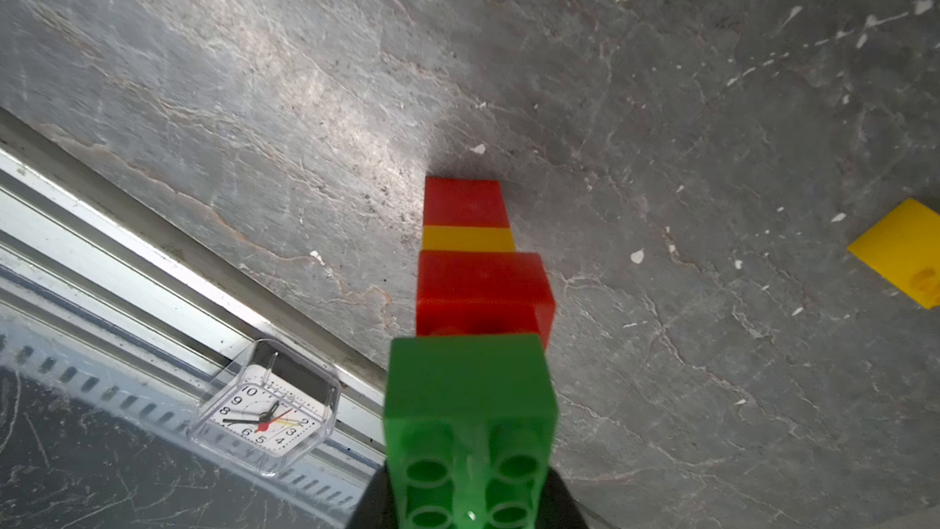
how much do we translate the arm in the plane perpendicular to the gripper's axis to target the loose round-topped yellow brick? Right by 21.1 centimeters, up by 0.3 centimeters
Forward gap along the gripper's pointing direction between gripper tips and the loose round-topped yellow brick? 11.3 centimeters
